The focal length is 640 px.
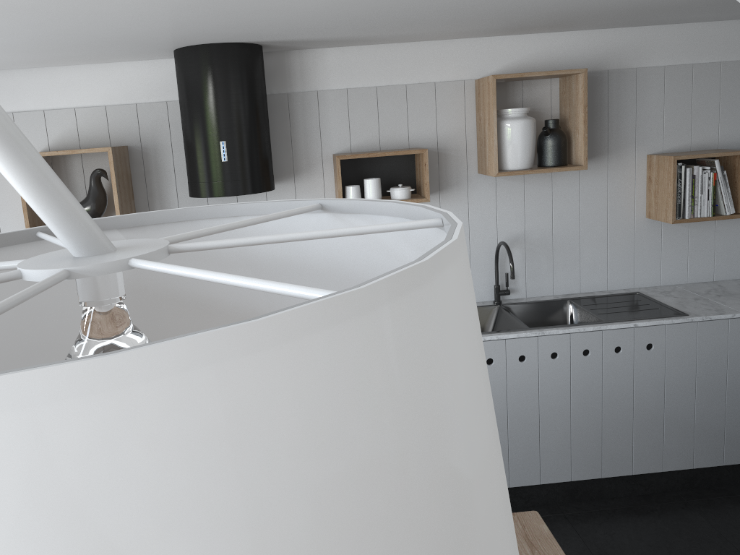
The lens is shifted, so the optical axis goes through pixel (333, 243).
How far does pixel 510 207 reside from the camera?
11.3 ft

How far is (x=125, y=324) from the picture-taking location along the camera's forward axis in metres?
0.35

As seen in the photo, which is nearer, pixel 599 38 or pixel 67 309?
pixel 67 309

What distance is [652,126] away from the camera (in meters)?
3.41

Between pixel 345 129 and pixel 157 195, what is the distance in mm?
1030

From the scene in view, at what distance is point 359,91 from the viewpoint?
328cm

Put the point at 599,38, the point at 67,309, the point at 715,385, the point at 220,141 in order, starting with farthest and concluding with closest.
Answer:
the point at 599,38 → the point at 715,385 → the point at 220,141 → the point at 67,309

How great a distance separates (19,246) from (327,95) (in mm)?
2880

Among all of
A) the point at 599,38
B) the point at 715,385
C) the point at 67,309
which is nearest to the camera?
the point at 67,309

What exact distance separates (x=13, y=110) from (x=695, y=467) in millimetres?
3818

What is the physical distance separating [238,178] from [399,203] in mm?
2548

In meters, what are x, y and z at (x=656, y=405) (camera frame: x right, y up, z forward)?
(1.55, -0.78, 3.06)

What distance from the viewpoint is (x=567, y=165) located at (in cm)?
320

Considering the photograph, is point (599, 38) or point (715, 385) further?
point (599, 38)

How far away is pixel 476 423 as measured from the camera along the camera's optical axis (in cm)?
27

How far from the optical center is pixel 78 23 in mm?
2138

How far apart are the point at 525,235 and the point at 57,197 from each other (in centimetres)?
336

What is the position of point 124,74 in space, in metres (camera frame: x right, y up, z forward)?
(-1.05, 0.85, 3.21)

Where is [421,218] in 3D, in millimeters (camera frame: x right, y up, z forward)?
(55, 15, 399)

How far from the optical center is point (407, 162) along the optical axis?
3.36 metres

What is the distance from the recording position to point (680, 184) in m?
3.23

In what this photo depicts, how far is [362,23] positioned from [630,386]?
6.84 ft

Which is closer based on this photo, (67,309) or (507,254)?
(67,309)
